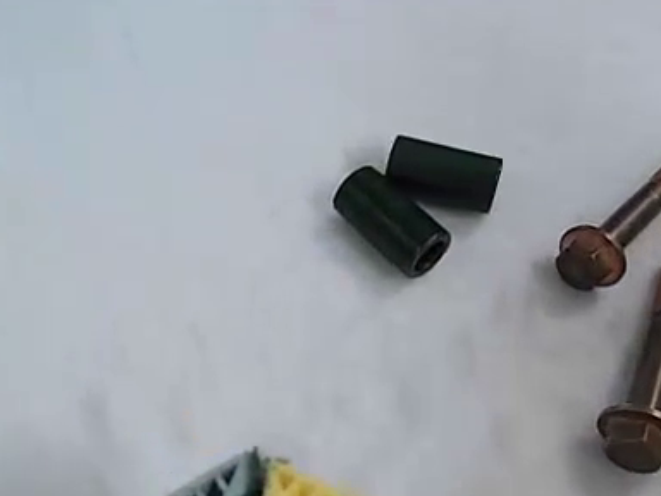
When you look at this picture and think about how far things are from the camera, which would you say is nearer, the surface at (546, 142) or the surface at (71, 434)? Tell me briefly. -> Closer: the surface at (71, 434)
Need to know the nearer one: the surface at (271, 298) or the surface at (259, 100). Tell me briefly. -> The surface at (271, 298) is the nearer one.
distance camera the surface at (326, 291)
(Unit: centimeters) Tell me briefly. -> The depth is 22.3 centimetres.
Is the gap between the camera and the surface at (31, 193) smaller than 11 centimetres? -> no
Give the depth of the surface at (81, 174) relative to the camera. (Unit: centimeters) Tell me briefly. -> It's 24.8 centimetres away.
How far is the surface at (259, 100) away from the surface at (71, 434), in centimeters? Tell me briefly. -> roughly 12.5 centimetres
